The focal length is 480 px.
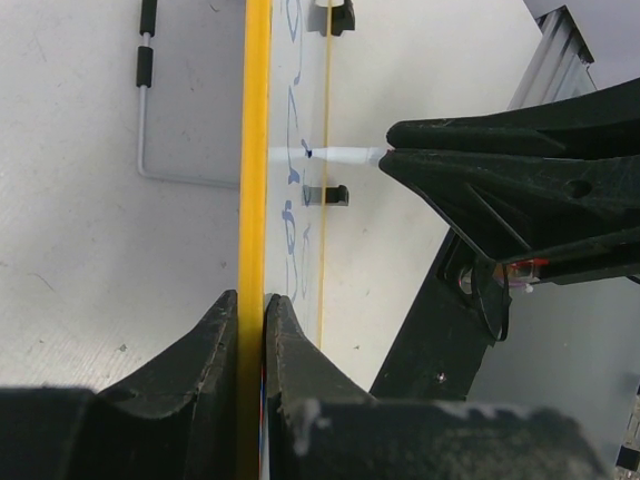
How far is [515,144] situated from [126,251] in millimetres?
244

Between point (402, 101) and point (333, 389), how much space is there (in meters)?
0.440

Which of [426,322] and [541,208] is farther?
[426,322]

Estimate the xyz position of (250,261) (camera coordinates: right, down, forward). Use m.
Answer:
(-0.017, 0.005, 0.118)

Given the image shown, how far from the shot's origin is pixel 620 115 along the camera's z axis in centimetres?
19.9

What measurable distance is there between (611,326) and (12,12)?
2.699ft

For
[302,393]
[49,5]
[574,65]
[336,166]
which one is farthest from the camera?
[574,65]

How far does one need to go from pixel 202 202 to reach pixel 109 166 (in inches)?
2.77

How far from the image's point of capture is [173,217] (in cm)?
33.8

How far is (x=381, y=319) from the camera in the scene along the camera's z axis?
0.466 metres

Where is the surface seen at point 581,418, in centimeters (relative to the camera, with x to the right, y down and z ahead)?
(36.1, 24.8, 69.7)

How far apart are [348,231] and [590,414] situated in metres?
0.517

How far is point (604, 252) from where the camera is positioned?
0.219 meters

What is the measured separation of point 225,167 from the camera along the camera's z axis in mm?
364

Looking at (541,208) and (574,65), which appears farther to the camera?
(574,65)

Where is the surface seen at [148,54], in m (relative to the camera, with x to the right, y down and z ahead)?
(-0.119, -0.129, 0.326)

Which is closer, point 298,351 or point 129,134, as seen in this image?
point 298,351

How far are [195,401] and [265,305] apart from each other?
5.8cm

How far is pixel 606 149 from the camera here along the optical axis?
0.689ft

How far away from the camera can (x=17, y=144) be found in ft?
0.910

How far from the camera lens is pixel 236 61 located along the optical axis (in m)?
0.370

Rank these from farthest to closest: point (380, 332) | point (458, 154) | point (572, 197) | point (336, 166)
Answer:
1. point (380, 332)
2. point (336, 166)
3. point (458, 154)
4. point (572, 197)

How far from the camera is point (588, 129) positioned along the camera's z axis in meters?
0.205
